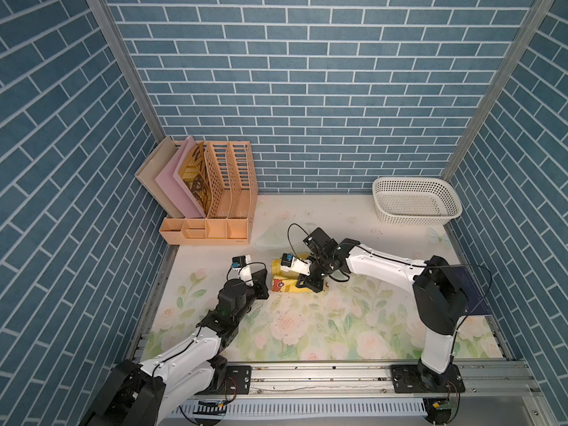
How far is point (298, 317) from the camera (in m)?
0.866
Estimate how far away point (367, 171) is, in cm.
117.6
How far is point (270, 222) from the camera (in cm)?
111.9
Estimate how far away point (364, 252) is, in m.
0.617
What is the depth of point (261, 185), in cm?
122.6
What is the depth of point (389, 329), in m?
0.853
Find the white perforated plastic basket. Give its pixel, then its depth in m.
(399, 202), 1.200 m
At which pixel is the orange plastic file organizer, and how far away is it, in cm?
(231, 218), 108.3 cm
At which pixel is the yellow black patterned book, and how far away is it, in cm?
(194, 171), 100.6 cm
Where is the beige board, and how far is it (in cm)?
(147, 174), 88.3 cm
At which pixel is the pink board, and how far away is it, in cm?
(169, 178), 92.2 cm
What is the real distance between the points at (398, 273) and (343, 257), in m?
0.139
